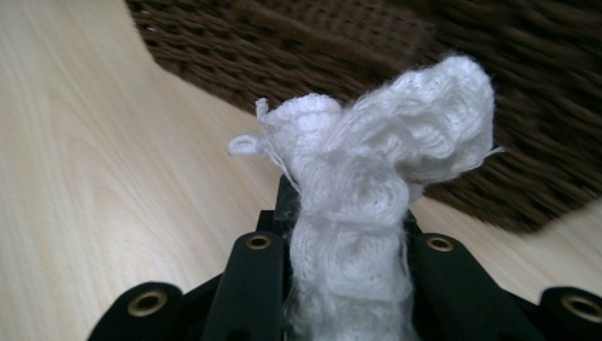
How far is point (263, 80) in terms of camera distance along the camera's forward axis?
160mm

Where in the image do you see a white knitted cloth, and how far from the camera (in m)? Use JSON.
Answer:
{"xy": [368, 213], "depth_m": 0.069}

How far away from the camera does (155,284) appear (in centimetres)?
6.3

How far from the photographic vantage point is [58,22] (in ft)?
0.781

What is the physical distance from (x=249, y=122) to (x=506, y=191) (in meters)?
0.143

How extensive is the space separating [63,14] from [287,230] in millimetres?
281

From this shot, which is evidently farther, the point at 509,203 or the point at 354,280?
the point at 509,203

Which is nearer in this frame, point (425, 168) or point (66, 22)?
point (425, 168)

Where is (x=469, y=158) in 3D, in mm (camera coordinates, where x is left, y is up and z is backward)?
(-40, 3, -73)

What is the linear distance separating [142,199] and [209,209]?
37 millimetres

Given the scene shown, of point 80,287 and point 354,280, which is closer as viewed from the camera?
point 354,280

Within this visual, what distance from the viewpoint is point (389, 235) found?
68 millimetres

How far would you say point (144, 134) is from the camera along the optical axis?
187 mm

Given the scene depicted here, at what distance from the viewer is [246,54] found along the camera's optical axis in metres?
0.152

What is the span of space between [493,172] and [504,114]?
0.034 meters

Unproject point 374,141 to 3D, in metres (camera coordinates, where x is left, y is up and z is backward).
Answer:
(-0.017, 0.007, -0.073)

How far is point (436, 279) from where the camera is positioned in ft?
0.200

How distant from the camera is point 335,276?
6.4 cm
